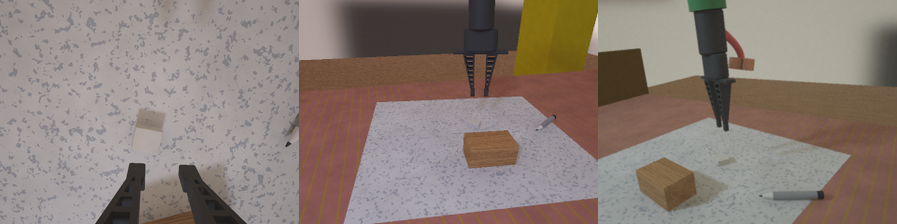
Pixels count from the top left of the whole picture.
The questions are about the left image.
From the lens, point (127, 128) is about 18.7 cm away.
Along the camera's viewing axis, point (69, 43) is 16.8 cm out.
Relative to the camera, point (241, 163) sits at a depth of 20.2 cm.
Seen from the camera, point (185, 87) lies at a depth of 18.2 cm.
A string stretched from point (12, 103) to point (249, 34) would measure 23.5 cm.
In this image, the depth of point (249, 34) is roughly 17.6 cm.
Point (63, 117) is at a depth of 18.1 cm.
The actual distance between point (63, 117) and point (185, 87) is close to 12.4 cm.
